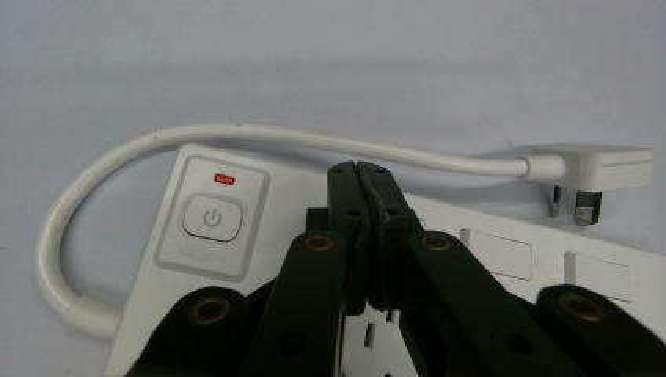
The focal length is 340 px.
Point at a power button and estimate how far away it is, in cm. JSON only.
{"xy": [214, 215], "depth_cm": 11.1}
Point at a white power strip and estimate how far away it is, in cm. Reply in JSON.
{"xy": [255, 190], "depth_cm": 11.6}
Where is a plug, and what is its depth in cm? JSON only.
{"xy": [603, 168], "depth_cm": 13.4}
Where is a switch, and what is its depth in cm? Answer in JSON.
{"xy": [503, 255], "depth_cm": 12.6}
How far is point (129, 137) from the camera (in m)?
0.139
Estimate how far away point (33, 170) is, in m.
0.129
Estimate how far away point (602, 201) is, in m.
0.171
